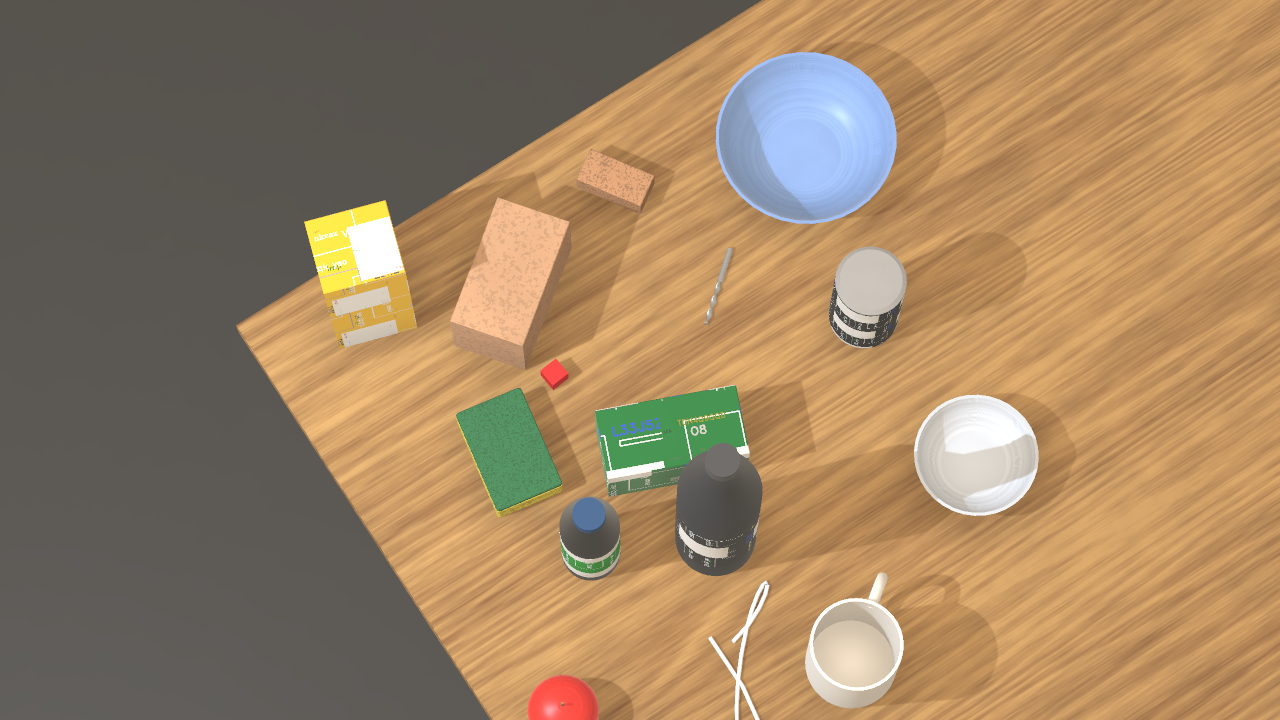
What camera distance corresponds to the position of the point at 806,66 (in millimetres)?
3506

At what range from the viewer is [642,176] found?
3488 mm

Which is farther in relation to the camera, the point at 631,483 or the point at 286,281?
the point at 286,281

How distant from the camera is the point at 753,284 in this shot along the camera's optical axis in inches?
137.31

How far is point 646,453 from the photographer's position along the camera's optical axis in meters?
3.369

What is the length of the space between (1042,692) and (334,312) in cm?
74.1

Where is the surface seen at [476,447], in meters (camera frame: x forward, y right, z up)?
(3.413, -0.153, -0.082)

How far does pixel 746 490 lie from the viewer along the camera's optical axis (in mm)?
3210

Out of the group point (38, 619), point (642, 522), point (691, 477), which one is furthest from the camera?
point (38, 619)

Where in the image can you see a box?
(511,283)

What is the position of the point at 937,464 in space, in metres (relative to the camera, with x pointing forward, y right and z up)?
(3.435, 0.279, -0.098)

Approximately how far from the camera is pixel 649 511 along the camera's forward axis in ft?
11.250

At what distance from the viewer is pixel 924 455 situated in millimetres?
3425

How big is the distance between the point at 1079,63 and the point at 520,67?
1.132m

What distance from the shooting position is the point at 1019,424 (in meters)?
3.425

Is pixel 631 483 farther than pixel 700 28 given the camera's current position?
No

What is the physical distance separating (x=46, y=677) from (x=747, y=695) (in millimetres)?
1235

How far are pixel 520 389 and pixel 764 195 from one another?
303mm
